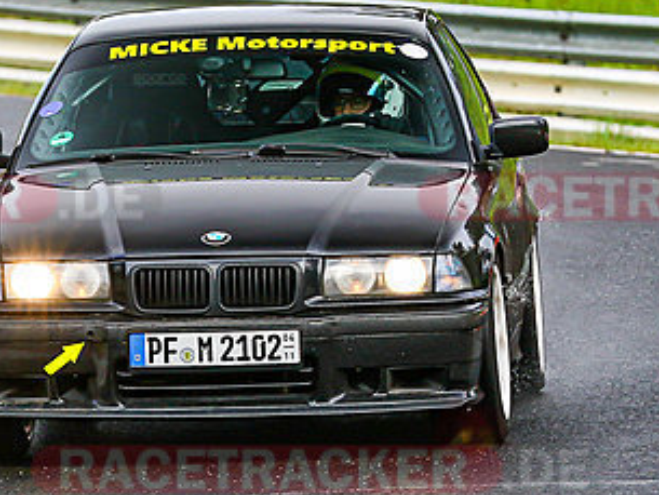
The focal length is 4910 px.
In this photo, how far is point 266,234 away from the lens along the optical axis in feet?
53.6

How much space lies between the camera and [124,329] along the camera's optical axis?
16.2 metres

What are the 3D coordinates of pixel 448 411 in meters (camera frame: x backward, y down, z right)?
(-16.99, 0.57, 0.41)

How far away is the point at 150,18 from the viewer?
2004cm

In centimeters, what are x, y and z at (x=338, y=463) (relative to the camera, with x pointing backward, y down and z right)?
(-1677, 74, 3)

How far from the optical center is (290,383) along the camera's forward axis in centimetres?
1616

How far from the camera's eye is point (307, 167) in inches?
700

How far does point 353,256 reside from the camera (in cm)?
1625

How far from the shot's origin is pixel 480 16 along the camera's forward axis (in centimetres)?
4151

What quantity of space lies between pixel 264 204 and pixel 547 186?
1618 cm

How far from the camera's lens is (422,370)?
645 inches

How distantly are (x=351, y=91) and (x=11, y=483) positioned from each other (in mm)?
3088

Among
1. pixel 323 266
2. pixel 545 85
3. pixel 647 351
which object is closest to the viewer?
pixel 323 266

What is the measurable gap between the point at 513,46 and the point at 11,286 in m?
25.2

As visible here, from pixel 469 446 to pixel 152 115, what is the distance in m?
2.24

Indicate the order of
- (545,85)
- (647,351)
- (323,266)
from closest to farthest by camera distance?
(323,266) → (647,351) → (545,85)

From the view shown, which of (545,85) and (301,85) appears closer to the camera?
(301,85)

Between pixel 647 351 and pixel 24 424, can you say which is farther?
pixel 647 351

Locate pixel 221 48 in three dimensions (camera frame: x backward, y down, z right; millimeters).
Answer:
(-19186, -777, -422)

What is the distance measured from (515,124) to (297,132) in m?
0.83

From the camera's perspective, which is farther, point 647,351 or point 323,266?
point 647,351

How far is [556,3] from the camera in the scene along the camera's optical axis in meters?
52.0

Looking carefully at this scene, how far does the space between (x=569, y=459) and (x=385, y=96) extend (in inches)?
104
